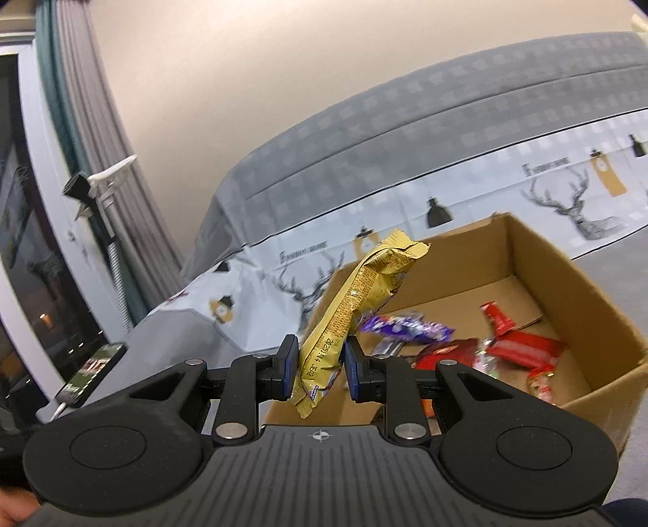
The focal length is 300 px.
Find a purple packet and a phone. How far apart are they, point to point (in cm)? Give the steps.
Purple packet: at (404, 326), depth ≈ 38.4 cm
Phone: at (91, 374), depth ≈ 37.4 cm
Difference in the image plane ≈ 50.2 cm
Depth difference = 38.4 - 37.4 = 1.0 cm
Total distance = √(difference in the image plane² + depth difference²) = √(50.2² + 1.0²) = 50.2 cm
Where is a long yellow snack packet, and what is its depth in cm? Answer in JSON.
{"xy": [356, 299], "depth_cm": 11.8}
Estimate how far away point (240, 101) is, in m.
0.882
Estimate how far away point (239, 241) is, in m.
0.813
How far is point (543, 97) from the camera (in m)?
0.495
